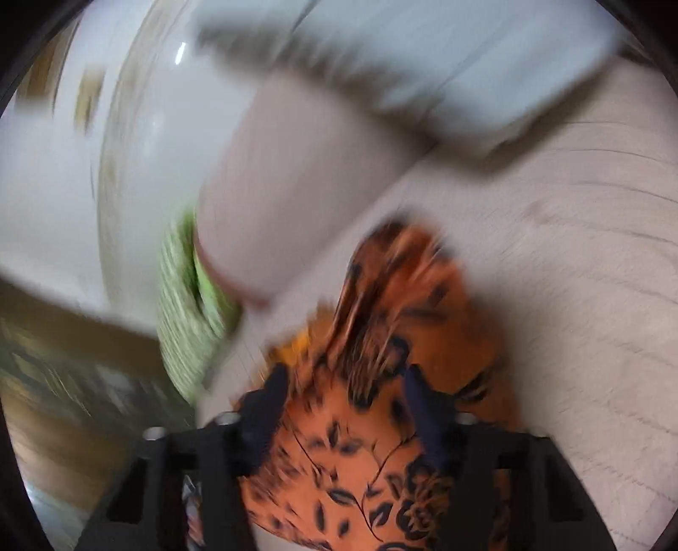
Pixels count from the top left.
Say how much deeper pixel (x=406, y=221) sits than pixel (x=524, y=464).
22.3 centimeters.
Which lies at the greater depth: pixel (x=238, y=160) or pixel (x=287, y=276)?
Pixel (x=287, y=276).
100 centimeters: is pixel (x=165, y=225) farther than that from the camera? Answer yes or no.
No.
Estimate depth: pixel (x=226, y=400).
54.3 centimeters.
Is it more than 31 centimeters from the camera to pixel (x=173, y=232)? Answer yes or no.
Yes.
What is the true 3D distance from pixel (x=165, y=225) to pixel (x=287, y=276)?
52.8 centimeters.
